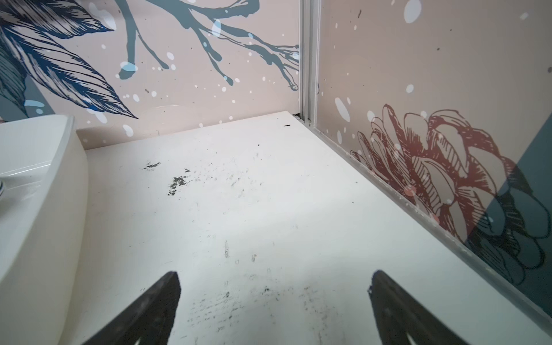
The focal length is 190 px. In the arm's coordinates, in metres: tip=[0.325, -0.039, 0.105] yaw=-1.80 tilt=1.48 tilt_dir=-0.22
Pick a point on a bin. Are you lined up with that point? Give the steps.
Bin: at (44, 194)
Where the gripper would land, going straight down: below the image
Gap right in the image ≈ -0.191 m
Gap up in the image ≈ 0.077 m
Image right, in the arm's axes = (cos(yaw), sin(yaw)) = (cos(-1.80), sin(-1.80)) = (-0.227, -0.974)
Image up, in the arm's axes = (-sin(yaw), cos(yaw)) = (0.974, -0.227)
Move = gap right · image right + gap up · image up = -0.191 · (-0.227, -0.974) + 0.077 · (0.974, -0.227) = (0.118, 0.169) m
New position = tip + move = (0.325, -0.039) + (0.118, 0.169) = (0.443, 0.130) m
Length of the move = √(0.118² + 0.169²) = 0.206 m
Lined up (within 0.02 m)? 0.206 ≥ 0.02, so no
